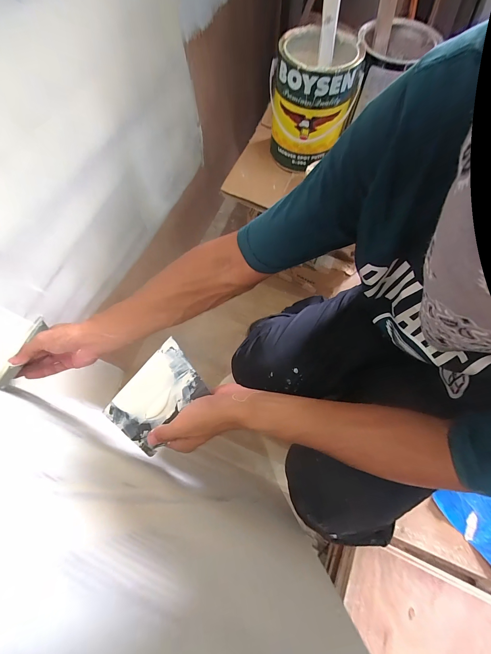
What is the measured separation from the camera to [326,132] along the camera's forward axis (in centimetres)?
58.0

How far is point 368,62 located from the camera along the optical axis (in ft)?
1.718

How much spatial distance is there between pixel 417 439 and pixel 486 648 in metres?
0.591

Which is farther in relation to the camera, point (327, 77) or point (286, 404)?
point (327, 77)

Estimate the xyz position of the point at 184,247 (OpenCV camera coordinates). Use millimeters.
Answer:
(-228, -300, 1013)

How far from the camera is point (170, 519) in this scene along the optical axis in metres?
0.225

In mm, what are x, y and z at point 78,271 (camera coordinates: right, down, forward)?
(-351, -117, 566)

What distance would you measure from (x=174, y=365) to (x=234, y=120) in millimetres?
1250

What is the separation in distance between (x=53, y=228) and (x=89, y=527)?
1.763 feet

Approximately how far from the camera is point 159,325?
16.44 inches

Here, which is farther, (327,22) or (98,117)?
(98,117)

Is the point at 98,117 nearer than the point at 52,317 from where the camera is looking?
No

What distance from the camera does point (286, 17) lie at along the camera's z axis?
1059 millimetres

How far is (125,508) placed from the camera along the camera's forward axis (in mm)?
214

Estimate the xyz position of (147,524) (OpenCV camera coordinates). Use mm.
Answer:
(-73, 146, 200)

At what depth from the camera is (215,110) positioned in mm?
1001

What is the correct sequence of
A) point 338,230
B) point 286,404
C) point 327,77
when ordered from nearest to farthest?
point 338,230 < point 286,404 < point 327,77

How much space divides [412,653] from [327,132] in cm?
103.8

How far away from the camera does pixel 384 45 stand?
58.1 centimetres

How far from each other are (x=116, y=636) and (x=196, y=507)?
0.190 metres

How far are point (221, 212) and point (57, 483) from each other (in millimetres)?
1059

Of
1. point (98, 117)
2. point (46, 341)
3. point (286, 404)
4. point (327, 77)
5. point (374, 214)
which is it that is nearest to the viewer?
point (374, 214)

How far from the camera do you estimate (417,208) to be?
0.768ft
